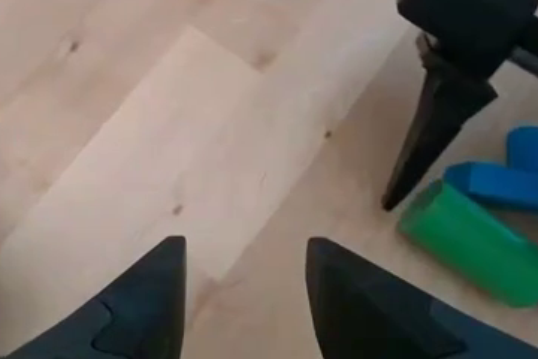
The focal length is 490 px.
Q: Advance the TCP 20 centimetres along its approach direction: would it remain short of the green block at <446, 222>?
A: nope
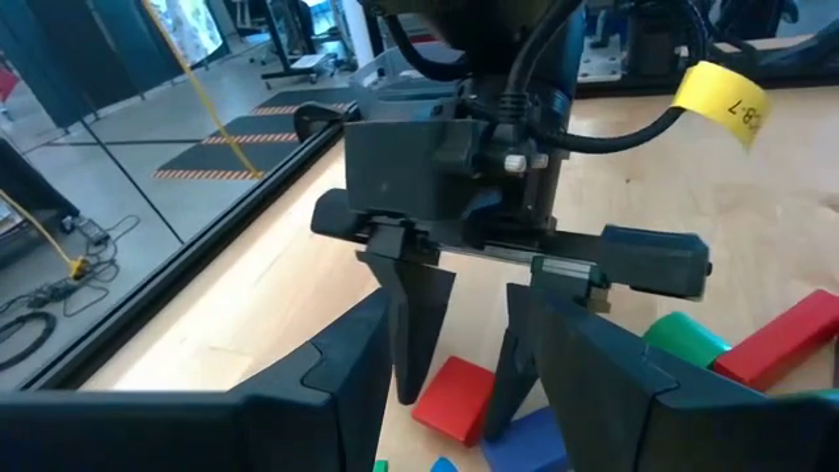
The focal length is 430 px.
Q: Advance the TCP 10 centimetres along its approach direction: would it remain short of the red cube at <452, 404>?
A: nope
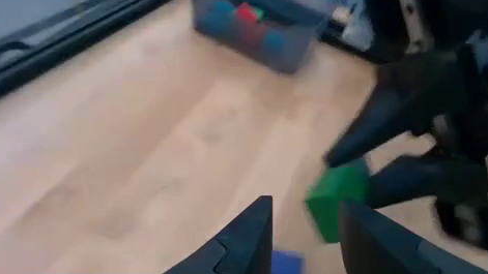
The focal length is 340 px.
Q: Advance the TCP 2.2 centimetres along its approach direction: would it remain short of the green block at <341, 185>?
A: yep
